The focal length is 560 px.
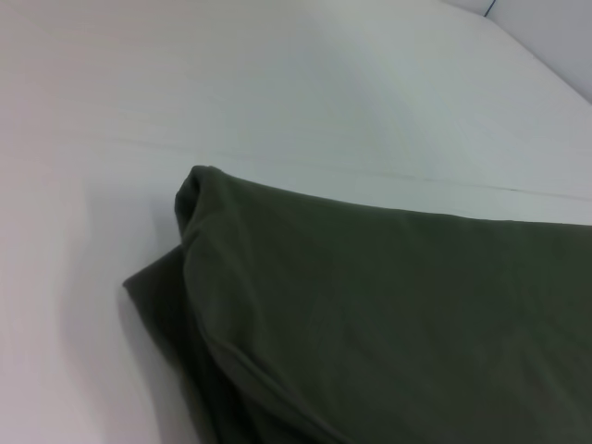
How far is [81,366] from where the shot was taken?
0.744 ft

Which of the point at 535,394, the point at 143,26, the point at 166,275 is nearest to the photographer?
the point at 166,275

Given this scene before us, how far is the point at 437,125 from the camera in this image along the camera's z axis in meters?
0.594

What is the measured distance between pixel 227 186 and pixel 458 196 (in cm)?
24.3

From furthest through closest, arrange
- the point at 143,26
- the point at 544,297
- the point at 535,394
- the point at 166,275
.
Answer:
1. the point at 143,26
2. the point at 544,297
3. the point at 535,394
4. the point at 166,275

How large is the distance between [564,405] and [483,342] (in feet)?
0.190

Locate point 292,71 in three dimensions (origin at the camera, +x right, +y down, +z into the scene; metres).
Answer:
(0.003, -0.148, 0.543)

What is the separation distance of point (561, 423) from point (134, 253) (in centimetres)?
25.7

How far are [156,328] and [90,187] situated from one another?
0.098 metres

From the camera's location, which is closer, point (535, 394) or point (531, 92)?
point (535, 394)

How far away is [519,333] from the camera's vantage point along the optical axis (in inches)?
14.51

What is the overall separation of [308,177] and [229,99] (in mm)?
98

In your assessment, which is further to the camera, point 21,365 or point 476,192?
point 476,192

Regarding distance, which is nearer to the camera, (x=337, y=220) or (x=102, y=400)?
(x=102, y=400)

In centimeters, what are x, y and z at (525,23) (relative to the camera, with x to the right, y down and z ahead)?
(43.2, -37.0, 104.3)

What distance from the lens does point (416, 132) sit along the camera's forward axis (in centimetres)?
55.7

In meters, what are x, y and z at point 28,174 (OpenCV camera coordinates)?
(-0.136, -0.027, 0.296)

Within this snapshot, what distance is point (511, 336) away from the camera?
363 millimetres

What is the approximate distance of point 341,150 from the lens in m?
0.464

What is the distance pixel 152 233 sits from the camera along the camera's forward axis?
300 millimetres

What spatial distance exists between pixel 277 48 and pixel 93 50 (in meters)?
0.206

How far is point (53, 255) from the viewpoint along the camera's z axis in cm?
26.2

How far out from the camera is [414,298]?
1.141 ft
